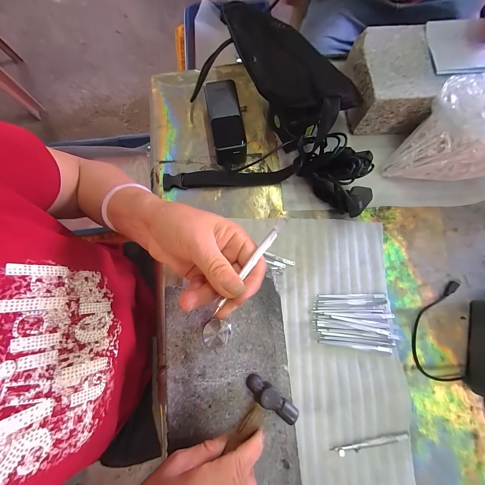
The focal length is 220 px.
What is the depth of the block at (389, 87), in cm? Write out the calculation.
Opposite edges: (395, 25), (395, 133)
Real span across the view ≈ 18.3 cm
Apparent span = 133 - 25 = 108 px
Distance = focal length × real span / apparent span = 220 × 18.3 / 108 = 37.3 cm
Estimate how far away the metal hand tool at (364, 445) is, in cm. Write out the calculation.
Opposite edges: (331, 451), (407, 432)
Real span across the view ≈ 10.6 cm
Apparent span = √((407 - 331)² + (451 - 432)²) = 78 px
Distance = focal length × real span / apparent span = 220 × 10.6 / 78 = 29.9 cm
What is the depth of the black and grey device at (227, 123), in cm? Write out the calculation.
Opposite edges: (218, 81), (234, 167)
Real span across the view ≈ 15.0 cm
Apparent span = √((234 - 218)² + (167 - 81)²) = 87 px
Distance = focal length × real span / apparent span = 220 × 15.0 / 87 = 37.9 cm
